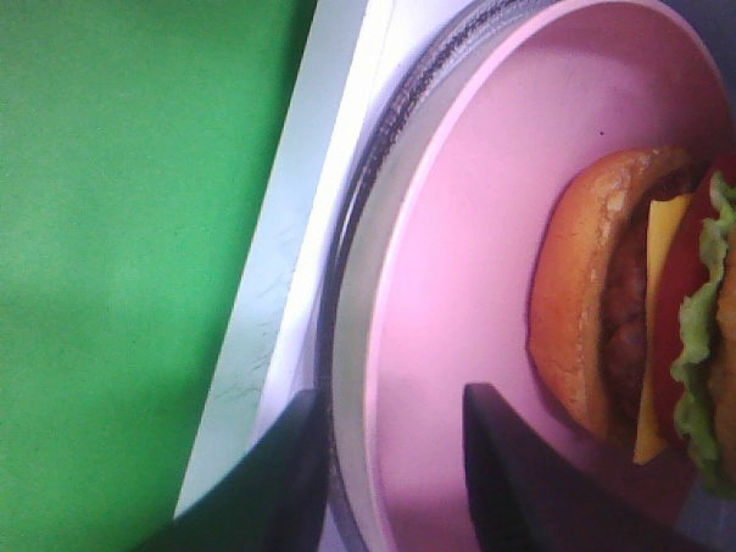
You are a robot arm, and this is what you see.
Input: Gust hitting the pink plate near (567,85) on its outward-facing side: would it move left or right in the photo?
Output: left
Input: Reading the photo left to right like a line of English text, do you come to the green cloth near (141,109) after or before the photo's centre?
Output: before
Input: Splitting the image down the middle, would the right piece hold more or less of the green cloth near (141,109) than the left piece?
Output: less
